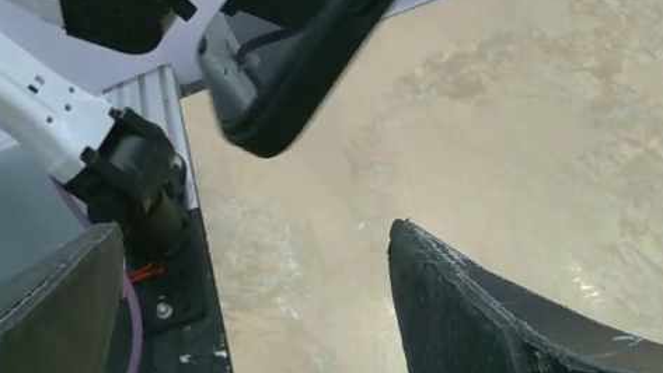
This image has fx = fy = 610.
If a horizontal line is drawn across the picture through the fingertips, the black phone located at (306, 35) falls above it.
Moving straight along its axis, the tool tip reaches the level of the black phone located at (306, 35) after 3 centimeters.
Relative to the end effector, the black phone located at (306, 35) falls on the right.
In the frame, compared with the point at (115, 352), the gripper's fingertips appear higher.
